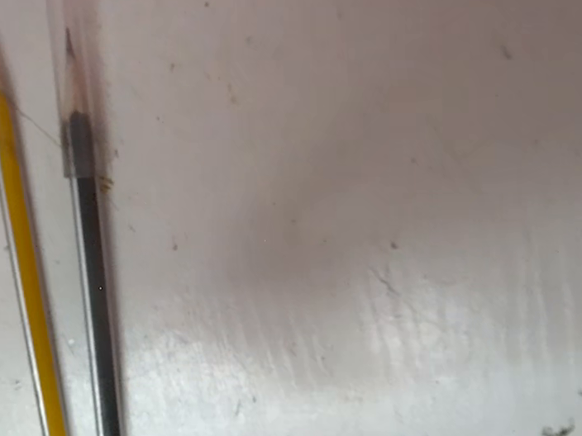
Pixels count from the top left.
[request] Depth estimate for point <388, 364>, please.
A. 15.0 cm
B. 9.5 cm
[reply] A.
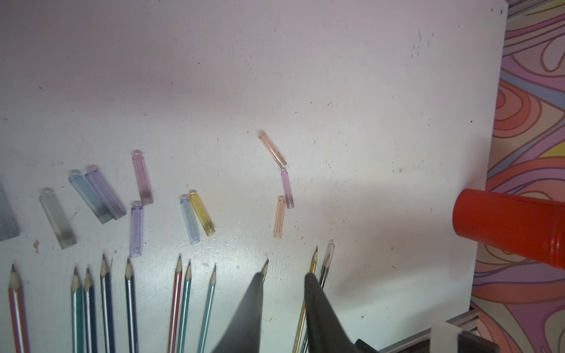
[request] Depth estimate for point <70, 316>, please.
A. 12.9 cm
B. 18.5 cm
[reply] B.
